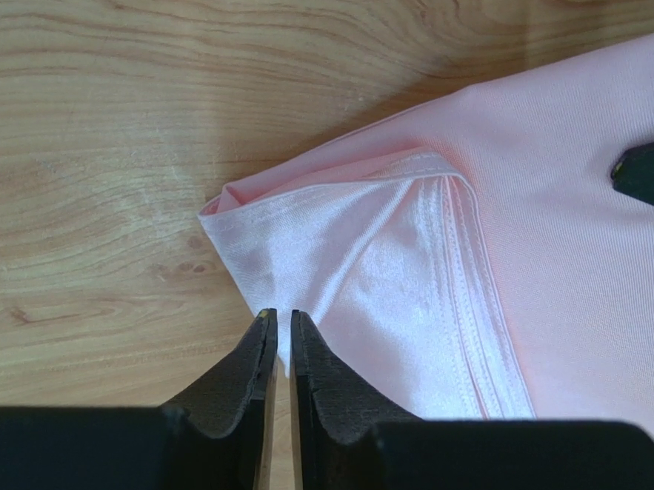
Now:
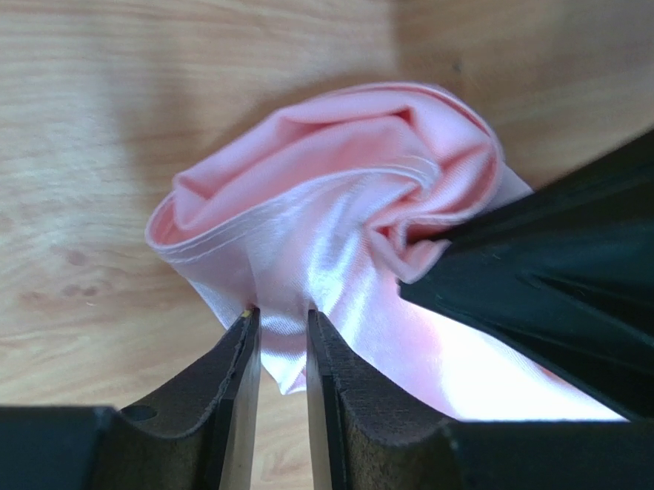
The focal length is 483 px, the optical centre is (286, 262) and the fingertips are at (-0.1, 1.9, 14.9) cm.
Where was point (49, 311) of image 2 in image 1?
[168, 280]
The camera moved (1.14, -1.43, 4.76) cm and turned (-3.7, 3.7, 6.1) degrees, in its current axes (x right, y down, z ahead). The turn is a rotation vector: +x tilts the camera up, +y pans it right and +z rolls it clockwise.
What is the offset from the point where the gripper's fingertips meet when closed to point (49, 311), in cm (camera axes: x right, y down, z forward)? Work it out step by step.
Same point in image 1: (168, 280)
Lens distortion: small
With the camera's turn undone = (168, 280) rotated by (3.7, -3.7, -6.1) degrees = (136, 263)
Disparity in x = 136 - 49 = 87 px
Pixels from centre = 136 - 286 = -150 px
Depth = (focal length * move right - pixels from centre * move ahead) / disparity = (483 * 1.14 - (-150) * 4.76) / 87 = (550.62 - (-714)) / 87 = 1264.62 / 87 = 14.5 cm
Right of the camera = (x - centre x) * depth / focal length = (49 - 286) * 14.5 / 483 = -7.1 cm
Down from the camera = (y - centre y) * depth / focal length = (311 - 262) * 14.5 / 483 = 1.5 cm
From the fingertips = (right, down, depth) - fingertips = (-7.1, 1.5, 14.5) - (-0.1, 1.9, 14.9) = (-7.0, -0.4, -0.4) cm
Between the fingers? no
